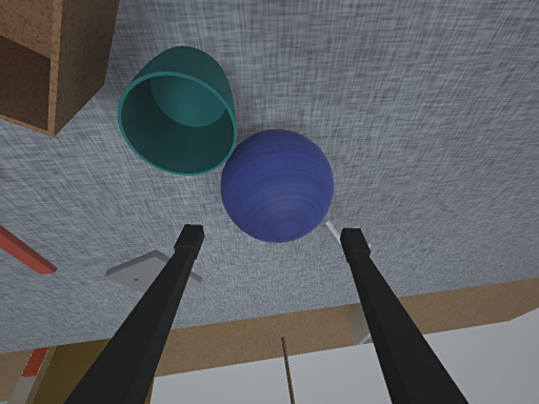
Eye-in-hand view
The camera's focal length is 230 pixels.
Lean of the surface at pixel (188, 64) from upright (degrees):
1
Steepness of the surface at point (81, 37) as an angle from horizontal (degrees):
90
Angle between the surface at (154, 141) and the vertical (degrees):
1
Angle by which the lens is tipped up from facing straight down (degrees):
46
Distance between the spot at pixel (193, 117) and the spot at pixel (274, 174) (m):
0.06
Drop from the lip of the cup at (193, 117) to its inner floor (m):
0.04
